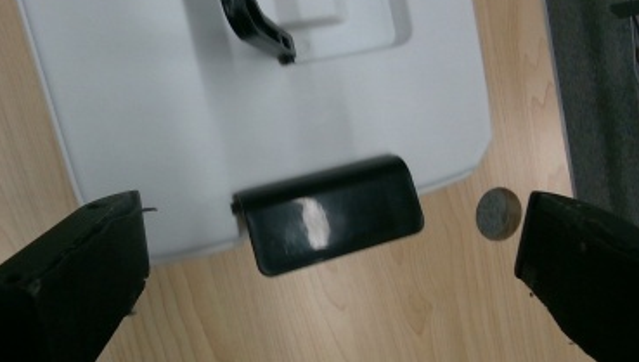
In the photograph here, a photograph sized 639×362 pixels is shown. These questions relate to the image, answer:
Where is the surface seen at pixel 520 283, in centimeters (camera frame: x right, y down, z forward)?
(18.8, 9.6, 36.1)

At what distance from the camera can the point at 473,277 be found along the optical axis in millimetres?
346

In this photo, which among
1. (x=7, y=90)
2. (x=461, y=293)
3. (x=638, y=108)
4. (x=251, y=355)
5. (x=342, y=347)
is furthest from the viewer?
(x=638, y=108)

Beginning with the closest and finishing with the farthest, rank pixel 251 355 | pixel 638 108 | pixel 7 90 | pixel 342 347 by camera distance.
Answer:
pixel 7 90
pixel 251 355
pixel 342 347
pixel 638 108

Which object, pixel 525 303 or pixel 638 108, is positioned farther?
pixel 638 108

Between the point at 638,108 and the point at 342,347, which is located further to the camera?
the point at 638,108

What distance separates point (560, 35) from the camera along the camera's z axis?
3.762 feet

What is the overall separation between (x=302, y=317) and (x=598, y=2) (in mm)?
1385

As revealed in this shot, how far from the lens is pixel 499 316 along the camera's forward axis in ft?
1.167

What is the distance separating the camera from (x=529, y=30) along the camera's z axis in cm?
34.9

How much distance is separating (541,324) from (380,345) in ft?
0.549

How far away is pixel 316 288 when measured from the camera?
0.305m

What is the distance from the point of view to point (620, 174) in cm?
123.5

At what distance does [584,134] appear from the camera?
1.187m

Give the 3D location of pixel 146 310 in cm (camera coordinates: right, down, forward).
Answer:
(-12.8, 9.6, 26.9)

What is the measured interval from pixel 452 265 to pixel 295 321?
0.148 m

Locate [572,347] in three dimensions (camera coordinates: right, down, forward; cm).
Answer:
(24.9, 16.4, 38.1)

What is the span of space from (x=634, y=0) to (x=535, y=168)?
1273mm

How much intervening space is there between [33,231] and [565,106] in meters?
1.333

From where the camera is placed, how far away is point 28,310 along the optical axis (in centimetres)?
5.2

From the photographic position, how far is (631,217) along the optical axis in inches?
49.46

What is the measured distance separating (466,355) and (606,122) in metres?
1.196

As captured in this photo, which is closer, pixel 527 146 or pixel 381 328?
pixel 381 328
